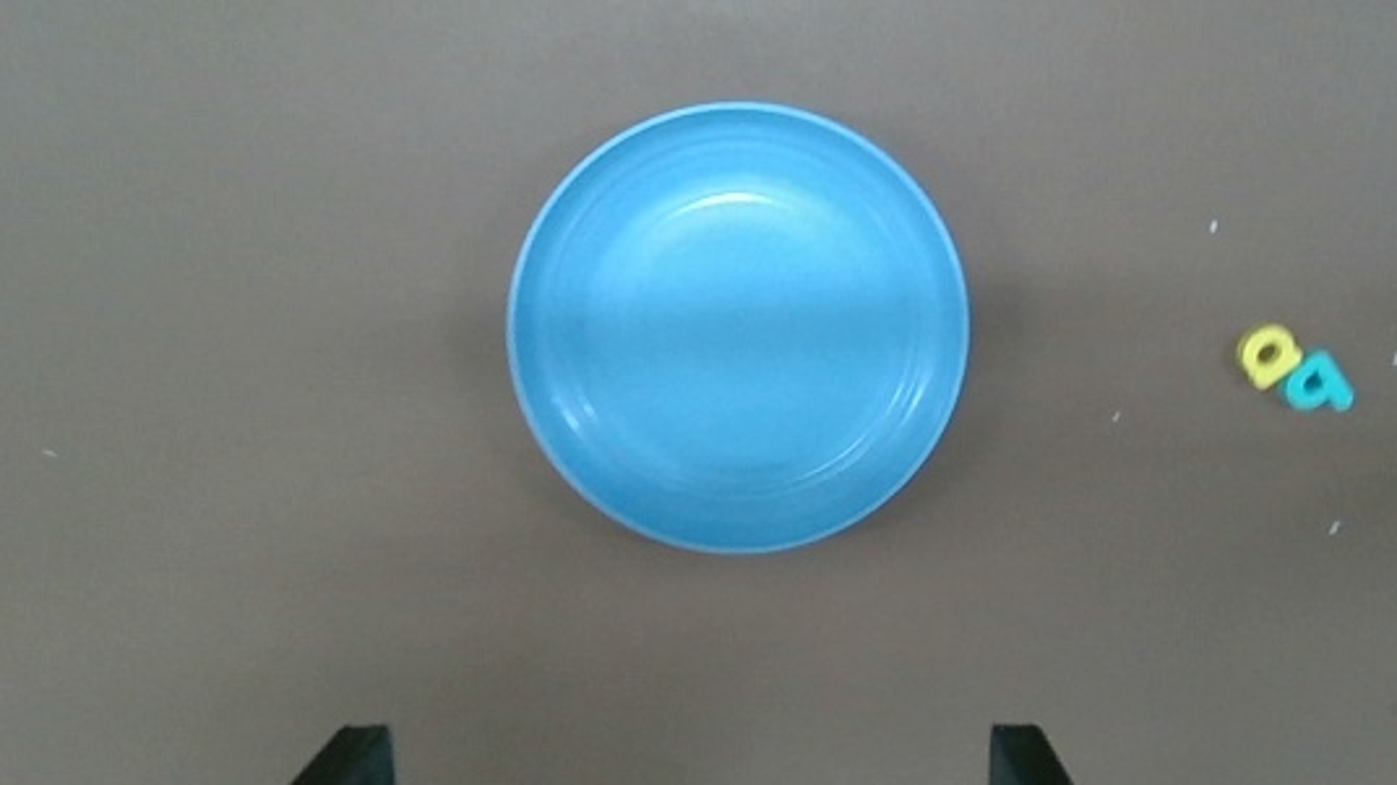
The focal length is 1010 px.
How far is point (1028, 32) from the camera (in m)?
0.43
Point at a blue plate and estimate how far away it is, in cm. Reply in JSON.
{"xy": [741, 316], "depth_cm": 45.0}
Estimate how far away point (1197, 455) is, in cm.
47.8
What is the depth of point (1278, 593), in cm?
49.6
